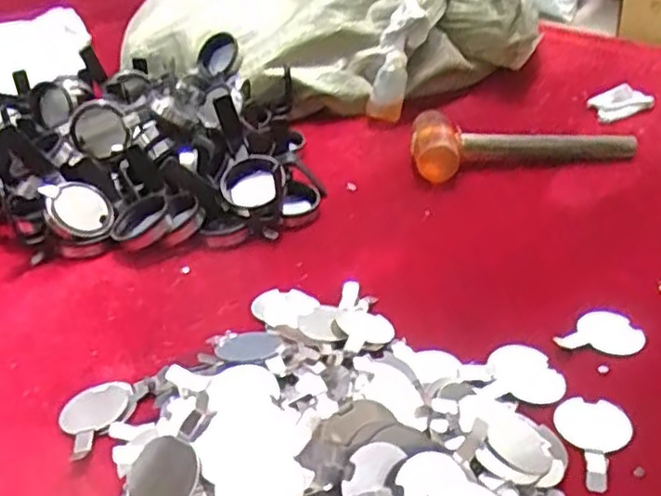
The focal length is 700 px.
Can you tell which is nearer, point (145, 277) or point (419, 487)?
point (419, 487)

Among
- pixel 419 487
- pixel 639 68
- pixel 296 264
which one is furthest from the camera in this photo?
pixel 639 68

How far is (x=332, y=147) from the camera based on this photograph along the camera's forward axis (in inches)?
38.34

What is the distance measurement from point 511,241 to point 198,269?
0.332 metres

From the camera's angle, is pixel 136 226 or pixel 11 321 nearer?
pixel 11 321

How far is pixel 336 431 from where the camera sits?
1.562 ft

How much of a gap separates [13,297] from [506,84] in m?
0.763

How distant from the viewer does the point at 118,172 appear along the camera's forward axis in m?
0.869

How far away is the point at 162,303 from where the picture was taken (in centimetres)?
71.0

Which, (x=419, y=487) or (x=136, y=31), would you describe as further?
(x=136, y=31)

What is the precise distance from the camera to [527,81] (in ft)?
3.610

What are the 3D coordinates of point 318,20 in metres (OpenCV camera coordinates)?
(-0.017, -0.327, 1.015)

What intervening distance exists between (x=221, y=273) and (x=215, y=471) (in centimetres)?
30.4

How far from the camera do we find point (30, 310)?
2.325 ft

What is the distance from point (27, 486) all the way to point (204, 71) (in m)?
0.717

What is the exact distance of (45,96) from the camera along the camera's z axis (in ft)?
3.286

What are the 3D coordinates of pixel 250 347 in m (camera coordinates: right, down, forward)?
(-0.066, 0.082, 0.580)

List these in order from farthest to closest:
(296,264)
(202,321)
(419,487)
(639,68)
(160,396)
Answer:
(639,68) > (296,264) > (202,321) > (160,396) > (419,487)

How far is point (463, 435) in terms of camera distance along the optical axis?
49.1cm

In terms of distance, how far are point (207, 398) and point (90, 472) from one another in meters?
0.112

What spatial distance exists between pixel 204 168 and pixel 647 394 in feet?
1.737

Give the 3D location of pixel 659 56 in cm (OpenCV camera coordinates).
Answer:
(54.4, -31.7, 115.9)

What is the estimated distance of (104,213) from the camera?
80.8 centimetres
